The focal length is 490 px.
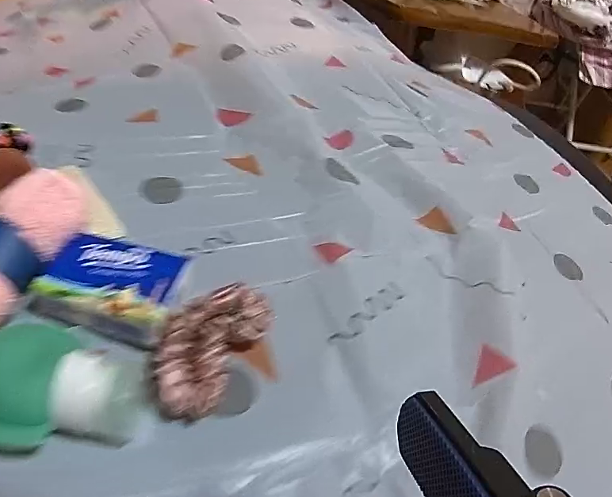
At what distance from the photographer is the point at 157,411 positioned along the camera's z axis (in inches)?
8.42

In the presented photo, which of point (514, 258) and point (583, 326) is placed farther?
point (514, 258)

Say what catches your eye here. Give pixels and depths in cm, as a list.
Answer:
- pink-brown scrunchie (206,339): 23.3 cm

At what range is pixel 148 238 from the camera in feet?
1.00

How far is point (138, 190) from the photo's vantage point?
13.29 inches

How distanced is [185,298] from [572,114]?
5.816 feet

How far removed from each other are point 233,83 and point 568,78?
1552mm

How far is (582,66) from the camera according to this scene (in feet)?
4.45

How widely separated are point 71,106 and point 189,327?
307mm

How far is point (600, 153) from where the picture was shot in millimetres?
1724

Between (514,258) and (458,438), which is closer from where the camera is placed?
(458,438)

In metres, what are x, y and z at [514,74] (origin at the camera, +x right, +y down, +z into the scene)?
(0.538, -0.419, 1.082)

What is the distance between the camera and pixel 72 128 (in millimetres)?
388

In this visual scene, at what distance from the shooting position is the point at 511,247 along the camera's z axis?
0.37 meters

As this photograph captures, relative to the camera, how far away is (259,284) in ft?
0.95

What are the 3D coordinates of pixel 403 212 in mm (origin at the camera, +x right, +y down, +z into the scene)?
(75, -27, 369)

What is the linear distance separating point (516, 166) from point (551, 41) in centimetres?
82.7

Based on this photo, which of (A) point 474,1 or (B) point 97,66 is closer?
(B) point 97,66
